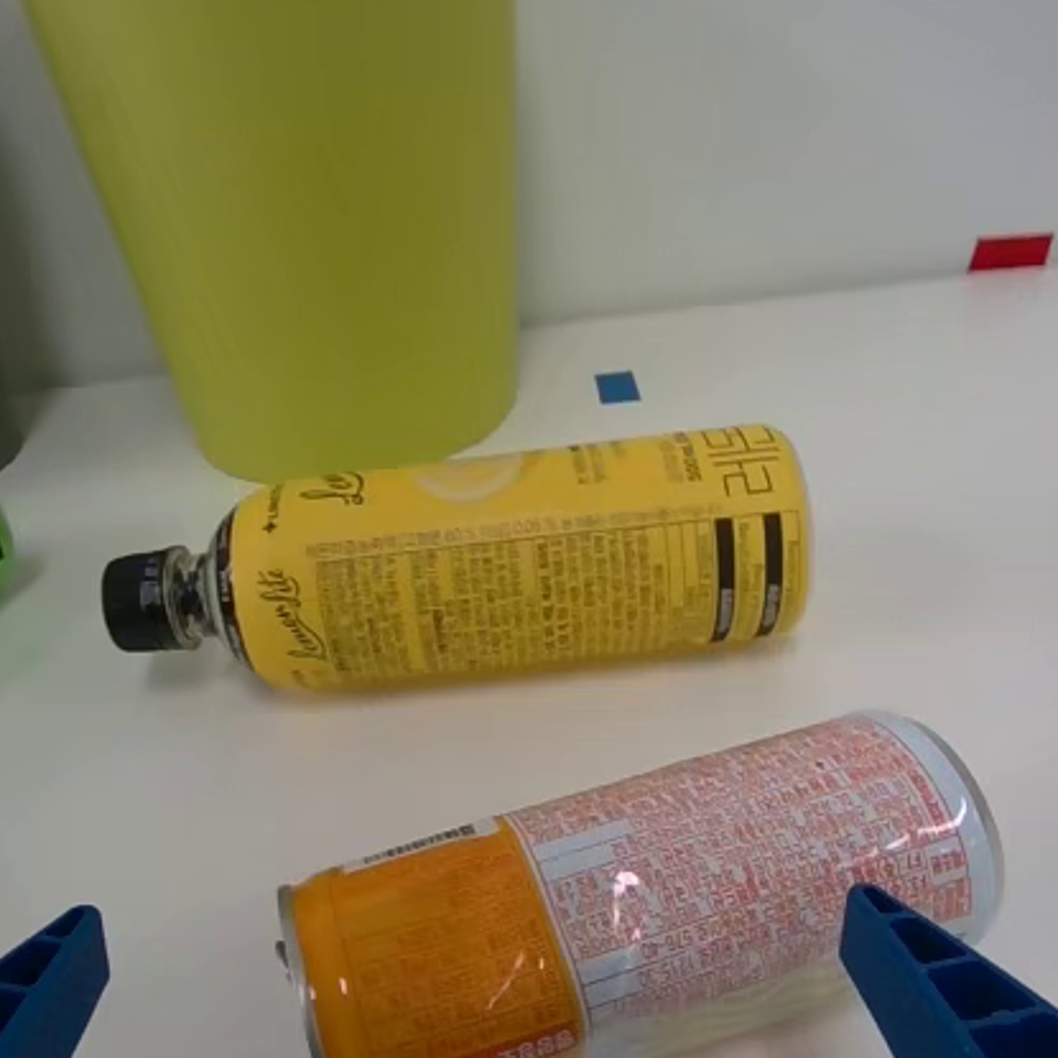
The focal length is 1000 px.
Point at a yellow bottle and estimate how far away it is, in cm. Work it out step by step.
Pixel: (480, 564)
Edge pixels: (106, 617), (809, 528)
Size in pixels = √((809 − 106)² + (617 − 528)²) = 709 px
Real size ≈ 20.5 cm
Depth = focal length × real size / size in pixels = 1000 × 20.5 / 709 = 28.9 cm
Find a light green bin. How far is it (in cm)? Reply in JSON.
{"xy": [291, 121], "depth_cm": 34.5}
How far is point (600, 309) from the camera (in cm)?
57.2
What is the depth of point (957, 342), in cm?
48.9
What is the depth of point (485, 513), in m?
0.277
